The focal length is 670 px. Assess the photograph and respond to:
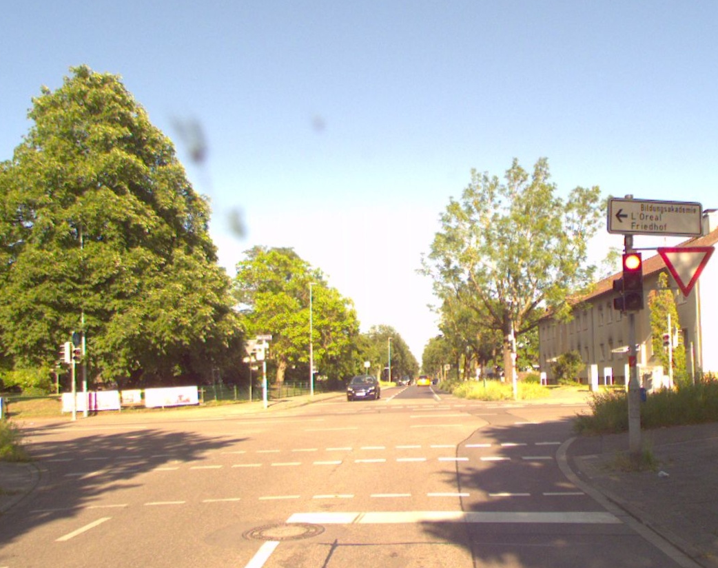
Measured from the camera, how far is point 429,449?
12393 mm

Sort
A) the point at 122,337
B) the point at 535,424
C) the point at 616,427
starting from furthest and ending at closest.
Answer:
the point at 122,337 > the point at 535,424 > the point at 616,427

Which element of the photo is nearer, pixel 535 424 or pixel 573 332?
pixel 535 424

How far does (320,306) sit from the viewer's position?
53515 mm

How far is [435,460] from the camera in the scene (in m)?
10.7

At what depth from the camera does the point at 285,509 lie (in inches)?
285

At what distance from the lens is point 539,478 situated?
8720mm

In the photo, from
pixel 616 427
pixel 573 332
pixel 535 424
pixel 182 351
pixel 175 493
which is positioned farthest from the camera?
pixel 573 332

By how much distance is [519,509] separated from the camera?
6.80 metres

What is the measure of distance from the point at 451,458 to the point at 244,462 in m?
3.66

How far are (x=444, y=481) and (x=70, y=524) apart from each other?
14.8 feet

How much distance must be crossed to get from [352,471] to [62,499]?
394 cm

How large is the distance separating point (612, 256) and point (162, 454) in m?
29.0

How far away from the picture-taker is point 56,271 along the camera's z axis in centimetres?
3033

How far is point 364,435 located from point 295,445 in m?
2.17

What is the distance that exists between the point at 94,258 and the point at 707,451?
28527mm

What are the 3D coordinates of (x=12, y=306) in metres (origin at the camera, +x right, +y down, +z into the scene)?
(-14.82, 1.09, 30.39)

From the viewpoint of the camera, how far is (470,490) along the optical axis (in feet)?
26.0

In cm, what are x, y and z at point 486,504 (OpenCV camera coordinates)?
(142, 240, 706)

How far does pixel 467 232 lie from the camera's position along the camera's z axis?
40.3m

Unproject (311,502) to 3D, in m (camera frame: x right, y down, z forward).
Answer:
(-0.54, 2.48, 7.50)

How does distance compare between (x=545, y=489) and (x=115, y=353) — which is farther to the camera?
(x=115, y=353)

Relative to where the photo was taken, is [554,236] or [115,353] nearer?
[115,353]
